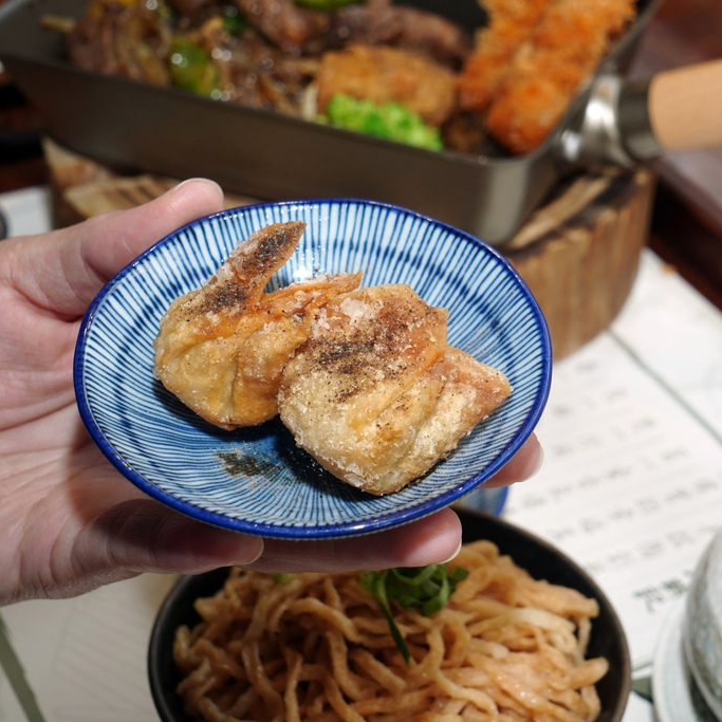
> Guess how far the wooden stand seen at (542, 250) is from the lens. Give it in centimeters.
Estimated at 50.5 cm.
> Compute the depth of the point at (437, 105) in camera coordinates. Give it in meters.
The camera is 0.566 m from the point at (437, 105).
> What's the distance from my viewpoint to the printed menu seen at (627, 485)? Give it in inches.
It's roughly 19.0 in from the lens.
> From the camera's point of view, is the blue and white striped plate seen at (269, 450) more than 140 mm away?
Yes
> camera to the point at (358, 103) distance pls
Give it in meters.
About 0.558 m.
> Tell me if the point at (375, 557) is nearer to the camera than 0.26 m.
No
